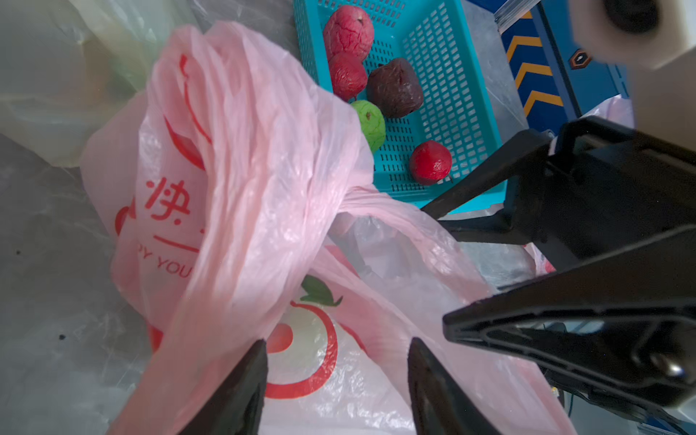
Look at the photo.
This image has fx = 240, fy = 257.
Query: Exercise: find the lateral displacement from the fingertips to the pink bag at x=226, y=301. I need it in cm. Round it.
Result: left: 4
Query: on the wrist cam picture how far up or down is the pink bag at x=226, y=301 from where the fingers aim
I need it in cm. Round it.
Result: up: 2
